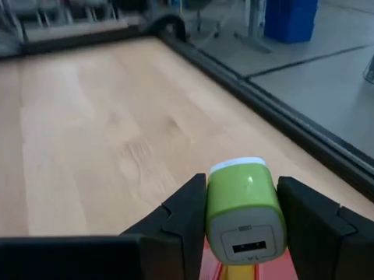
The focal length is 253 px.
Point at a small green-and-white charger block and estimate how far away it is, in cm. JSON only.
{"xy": [243, 206], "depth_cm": 8.3}
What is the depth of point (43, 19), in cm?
184.8
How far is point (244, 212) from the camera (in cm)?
8.3
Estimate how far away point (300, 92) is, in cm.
220.8
